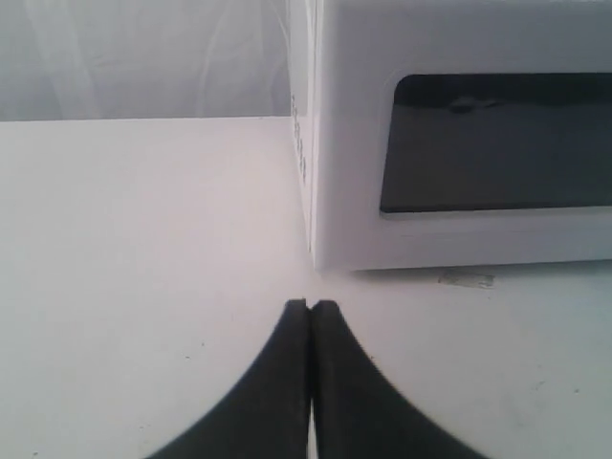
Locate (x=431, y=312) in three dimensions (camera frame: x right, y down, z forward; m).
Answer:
(0.112, 0.091, 0.415)

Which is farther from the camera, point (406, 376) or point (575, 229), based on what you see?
point (575, 229)

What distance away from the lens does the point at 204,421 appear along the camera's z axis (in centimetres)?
6.9

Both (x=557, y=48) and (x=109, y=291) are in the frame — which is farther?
(x=109, y=291)

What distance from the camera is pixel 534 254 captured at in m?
0.416

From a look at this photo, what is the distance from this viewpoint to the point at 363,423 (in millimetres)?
67

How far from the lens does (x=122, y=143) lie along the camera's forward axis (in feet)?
2.226

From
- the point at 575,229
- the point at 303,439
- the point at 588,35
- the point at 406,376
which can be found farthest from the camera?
the point at 575,229

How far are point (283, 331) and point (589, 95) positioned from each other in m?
0.333

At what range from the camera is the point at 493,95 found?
33.4 cm

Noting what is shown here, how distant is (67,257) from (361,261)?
0.944 ft

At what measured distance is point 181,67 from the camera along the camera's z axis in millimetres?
721

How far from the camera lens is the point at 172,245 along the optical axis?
1.592 ft

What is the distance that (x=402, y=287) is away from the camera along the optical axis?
0.441 metres

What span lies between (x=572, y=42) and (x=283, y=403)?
0.322m

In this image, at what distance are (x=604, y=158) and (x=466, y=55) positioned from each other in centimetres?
15.5

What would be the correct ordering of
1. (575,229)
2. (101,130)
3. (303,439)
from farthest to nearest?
(101,130) > (575,229) > (303,439)

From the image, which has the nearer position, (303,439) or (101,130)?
(303,439)

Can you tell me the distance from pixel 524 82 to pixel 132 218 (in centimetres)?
40.6

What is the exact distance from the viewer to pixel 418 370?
1.198 feet

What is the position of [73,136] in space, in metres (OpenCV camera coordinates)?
(-0.339, -0.106, 0.696)

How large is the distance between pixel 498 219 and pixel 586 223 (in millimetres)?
76

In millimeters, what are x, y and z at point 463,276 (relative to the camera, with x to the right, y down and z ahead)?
(153, 66, 454)
